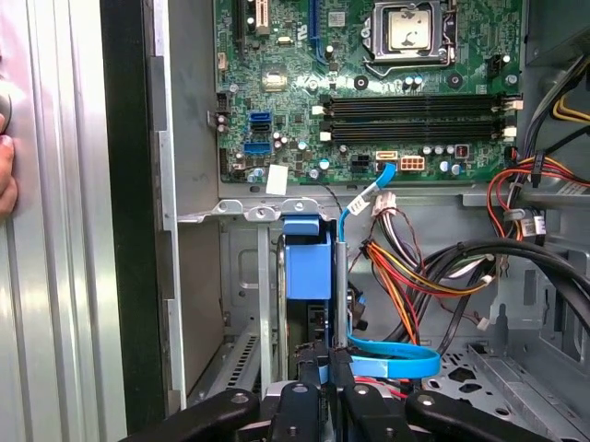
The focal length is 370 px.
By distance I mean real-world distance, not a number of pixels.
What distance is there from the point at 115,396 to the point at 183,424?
1.077 ft

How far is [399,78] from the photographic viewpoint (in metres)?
0.299

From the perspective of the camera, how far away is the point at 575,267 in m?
0.209

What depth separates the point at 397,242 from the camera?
0.961ft

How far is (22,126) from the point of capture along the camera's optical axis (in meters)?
0.343

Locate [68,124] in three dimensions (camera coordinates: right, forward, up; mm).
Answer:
(-213, 341, 95)

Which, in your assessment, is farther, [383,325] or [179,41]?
[383,325]

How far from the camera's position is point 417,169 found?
0.969 feet

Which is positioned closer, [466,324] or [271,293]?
[271,293]

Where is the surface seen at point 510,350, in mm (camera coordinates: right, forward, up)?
(187, 313, -109)

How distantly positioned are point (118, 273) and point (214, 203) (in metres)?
0.155

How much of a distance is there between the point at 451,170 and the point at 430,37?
109 millimetres

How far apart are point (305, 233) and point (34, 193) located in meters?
0.315

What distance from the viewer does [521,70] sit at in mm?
300

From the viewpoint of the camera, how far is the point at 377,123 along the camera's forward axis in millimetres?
298

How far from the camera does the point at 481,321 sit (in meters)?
0.320

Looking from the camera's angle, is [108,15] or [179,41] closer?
[108,15]

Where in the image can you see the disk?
(307, 262)

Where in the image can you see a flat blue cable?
[396, 364]
